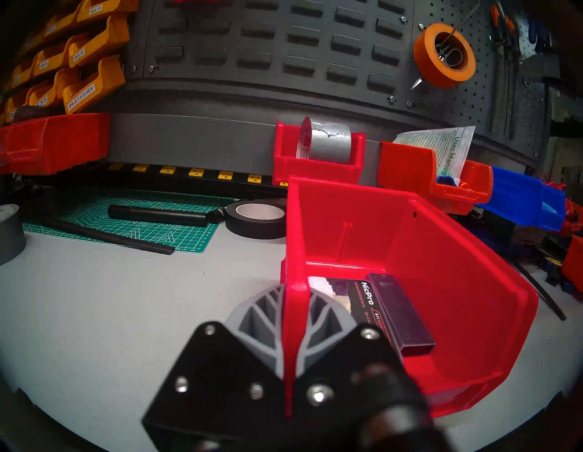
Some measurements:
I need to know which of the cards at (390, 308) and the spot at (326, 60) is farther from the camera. The spot at (326, 60)
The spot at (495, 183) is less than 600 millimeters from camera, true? Yes
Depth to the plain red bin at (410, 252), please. 20.2 centimeters
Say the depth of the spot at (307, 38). 32.3 centimeters
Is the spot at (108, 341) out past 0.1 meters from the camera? Yes
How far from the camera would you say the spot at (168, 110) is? 35.6 centimeters
